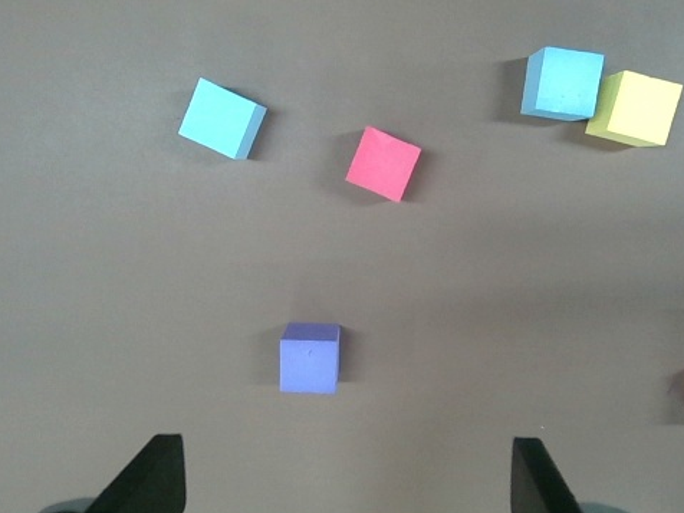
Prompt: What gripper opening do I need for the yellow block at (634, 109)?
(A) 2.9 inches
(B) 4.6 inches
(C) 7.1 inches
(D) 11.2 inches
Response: A

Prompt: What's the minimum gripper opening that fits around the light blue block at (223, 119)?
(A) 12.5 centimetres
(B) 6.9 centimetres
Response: B

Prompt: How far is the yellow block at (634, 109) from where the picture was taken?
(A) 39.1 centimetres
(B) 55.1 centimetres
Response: B

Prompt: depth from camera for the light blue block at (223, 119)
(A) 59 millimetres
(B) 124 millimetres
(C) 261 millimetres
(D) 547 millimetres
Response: D

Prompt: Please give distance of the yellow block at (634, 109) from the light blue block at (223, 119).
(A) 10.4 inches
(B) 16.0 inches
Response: B

